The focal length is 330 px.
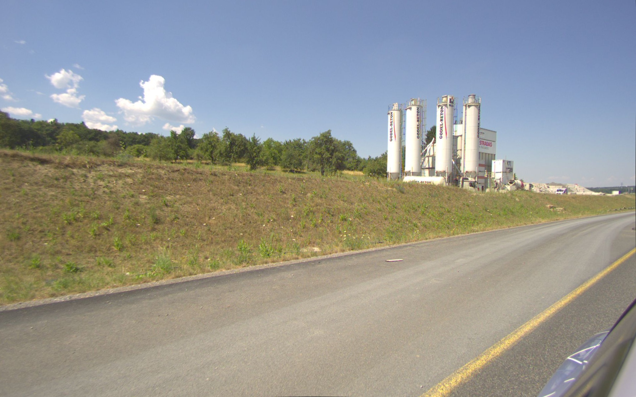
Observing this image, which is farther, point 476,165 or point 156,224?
point 476,165

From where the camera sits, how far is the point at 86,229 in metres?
8.62

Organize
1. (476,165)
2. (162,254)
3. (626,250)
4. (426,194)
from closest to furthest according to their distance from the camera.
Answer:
(162,254), (626,250), (426,194), (476,165)

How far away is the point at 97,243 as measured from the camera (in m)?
8.32

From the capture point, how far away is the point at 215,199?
1216 centimetres

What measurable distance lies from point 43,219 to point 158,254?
2.97 metres

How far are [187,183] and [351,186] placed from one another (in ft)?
30.3

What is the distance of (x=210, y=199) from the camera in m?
12.1

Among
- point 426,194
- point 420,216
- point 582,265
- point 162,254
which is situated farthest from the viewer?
point 426,194

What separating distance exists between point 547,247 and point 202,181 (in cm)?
1202

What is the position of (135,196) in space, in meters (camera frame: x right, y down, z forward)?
(-5.73, 0.05, 10.57)

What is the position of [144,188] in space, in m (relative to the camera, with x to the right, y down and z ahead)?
(-5.71, -0.20, 11.08)

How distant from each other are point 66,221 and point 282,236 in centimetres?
613

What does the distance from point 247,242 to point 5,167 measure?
7065mm

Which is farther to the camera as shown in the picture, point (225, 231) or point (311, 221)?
point (311, 221)

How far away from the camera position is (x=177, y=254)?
879 centimetres

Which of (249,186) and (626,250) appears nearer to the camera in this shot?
(626,250)

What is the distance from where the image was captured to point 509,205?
28478 millimetres

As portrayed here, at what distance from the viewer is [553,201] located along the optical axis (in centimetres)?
3856

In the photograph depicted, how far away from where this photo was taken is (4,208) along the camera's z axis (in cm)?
822

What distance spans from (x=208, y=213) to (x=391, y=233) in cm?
775

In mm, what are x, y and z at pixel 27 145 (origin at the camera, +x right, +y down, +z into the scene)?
(-8889, -1490, 10231)

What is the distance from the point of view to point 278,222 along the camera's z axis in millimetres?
12390
